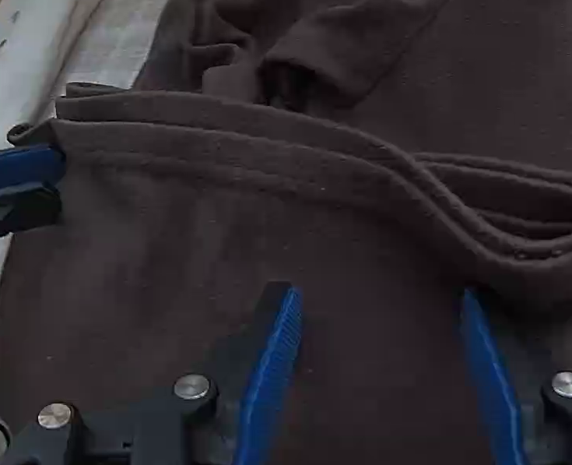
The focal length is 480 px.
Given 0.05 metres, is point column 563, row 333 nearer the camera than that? No
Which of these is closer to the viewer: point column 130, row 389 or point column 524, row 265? point column 524, row 265
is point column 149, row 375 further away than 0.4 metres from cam No
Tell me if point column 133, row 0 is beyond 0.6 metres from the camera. No
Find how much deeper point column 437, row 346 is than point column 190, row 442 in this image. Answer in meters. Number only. 0.044
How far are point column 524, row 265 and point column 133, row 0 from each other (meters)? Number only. 0.364
